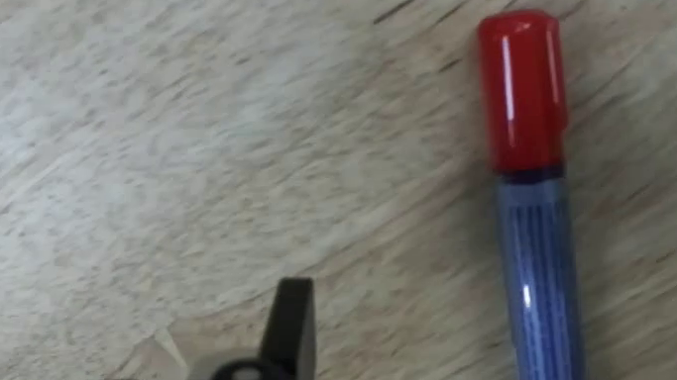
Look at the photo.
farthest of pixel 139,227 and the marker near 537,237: pixel 139,227
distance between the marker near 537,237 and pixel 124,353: 12.2 centimeters
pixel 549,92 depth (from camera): 16.7 centimeters
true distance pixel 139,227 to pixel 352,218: 5.9 centimeters
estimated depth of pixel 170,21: 18.7 centimeters
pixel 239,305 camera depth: 20.5 centimeters
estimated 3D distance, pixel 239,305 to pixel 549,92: 10.2 centimeters
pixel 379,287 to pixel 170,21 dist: 8.8 centimeters
